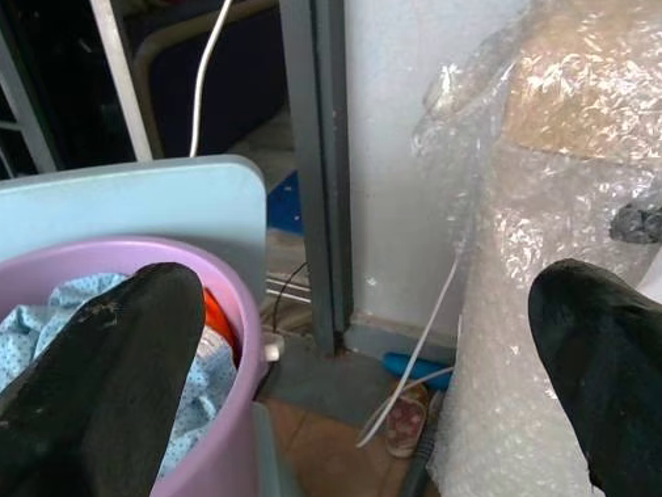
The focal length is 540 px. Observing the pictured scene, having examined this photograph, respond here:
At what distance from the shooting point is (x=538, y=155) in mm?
237

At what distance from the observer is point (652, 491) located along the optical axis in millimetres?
68

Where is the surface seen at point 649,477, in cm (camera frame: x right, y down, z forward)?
(4.2, 3.0, 6.9)

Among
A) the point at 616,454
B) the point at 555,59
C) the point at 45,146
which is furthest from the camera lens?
the point at 45,146

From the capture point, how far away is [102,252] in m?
0.508

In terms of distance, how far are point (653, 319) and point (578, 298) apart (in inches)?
0.58

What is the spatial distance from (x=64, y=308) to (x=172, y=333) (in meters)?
0.447

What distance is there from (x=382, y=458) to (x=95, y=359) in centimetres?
90.6

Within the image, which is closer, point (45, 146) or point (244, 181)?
point (244, 181)

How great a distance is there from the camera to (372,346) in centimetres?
100.4

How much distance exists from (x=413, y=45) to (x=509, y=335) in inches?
22.88

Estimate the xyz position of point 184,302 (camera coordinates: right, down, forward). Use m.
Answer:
(-0.027, 0.010, 0.096)

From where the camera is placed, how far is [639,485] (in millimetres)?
71

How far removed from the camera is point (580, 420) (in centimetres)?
8.7

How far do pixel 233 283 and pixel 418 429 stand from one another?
0.576m

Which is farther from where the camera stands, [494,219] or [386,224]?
[386,224]

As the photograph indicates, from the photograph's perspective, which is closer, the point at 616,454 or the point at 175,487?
the point at 616,454

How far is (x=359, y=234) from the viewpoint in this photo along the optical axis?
935 mm

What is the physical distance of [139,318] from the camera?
0.075 m

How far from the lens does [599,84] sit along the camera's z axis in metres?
0.216

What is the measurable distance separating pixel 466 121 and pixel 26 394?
23.5 cm

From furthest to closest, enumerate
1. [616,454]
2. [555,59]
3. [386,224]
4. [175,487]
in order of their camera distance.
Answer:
1. [386,224]
2. [175,487]
3. [555,59]
4. [616,454]

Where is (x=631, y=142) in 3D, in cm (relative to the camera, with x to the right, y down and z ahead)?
(12.2, -4.3, 21.5)
